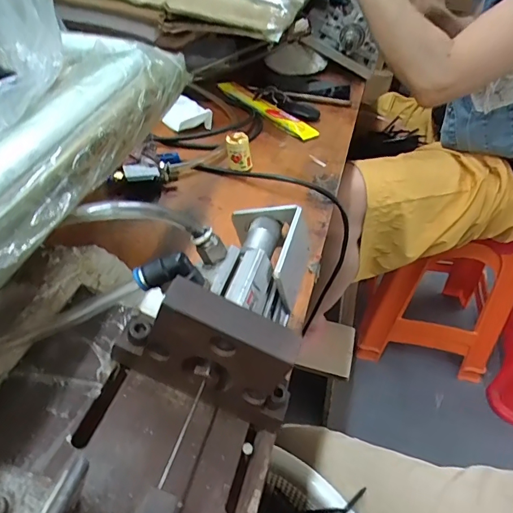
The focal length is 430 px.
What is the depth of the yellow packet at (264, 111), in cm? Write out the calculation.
Edges: (218, 83), (314, 138)
Physical size ≈ 16.4 cm
Size in pixels = √((314 − 218)² + (138 − 83)²) = 111 px
Depth = focal length × physical size ÷ size in pixels = 430 × 16.4 ÷ 111 = 63.5 cm
